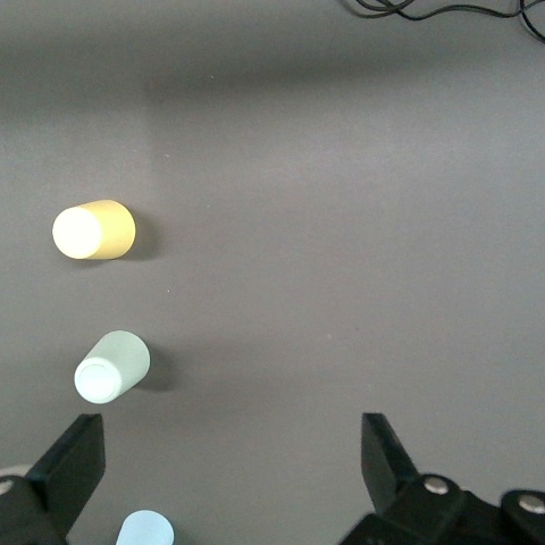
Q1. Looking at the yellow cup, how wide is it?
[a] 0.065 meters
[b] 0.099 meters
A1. [a]

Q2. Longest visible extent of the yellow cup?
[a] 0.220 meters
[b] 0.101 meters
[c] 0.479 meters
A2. [b]

